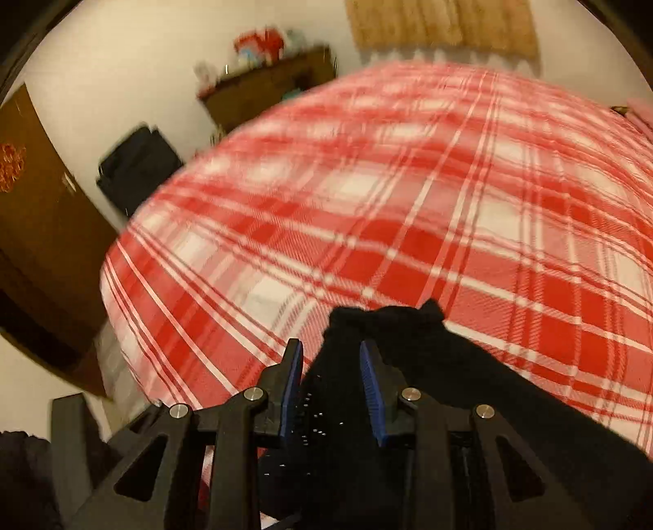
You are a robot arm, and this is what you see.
Operator: Which sits further from the lens, point 298,443 or point 285,264?
Robot: Point 285,264.
Operator: Can you tell how far point 515,256 is from the camera, in cm? Roughly is fine.
Robot: 17cm.
Operator: How much distance separates the camera from point 429,142, in cm? Roughly is fine.
Robot: 29cm.
Operator: Distance, point 285,264 to point 263,418, in cm? Roughly is fine.
Robot: 18cm.
Operator: Which is the far one, point 303,306 or point 188,118?
Robot: Point 188,118.
